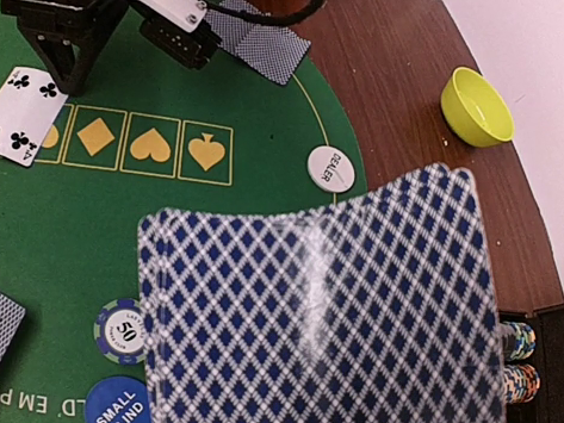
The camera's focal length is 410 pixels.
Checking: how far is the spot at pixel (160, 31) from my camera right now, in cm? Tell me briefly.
Close to 24.0 cm.
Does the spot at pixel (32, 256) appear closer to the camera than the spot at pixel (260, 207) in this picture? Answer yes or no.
yes
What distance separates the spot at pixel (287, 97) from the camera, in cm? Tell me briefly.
It's about 38.3 cm away.
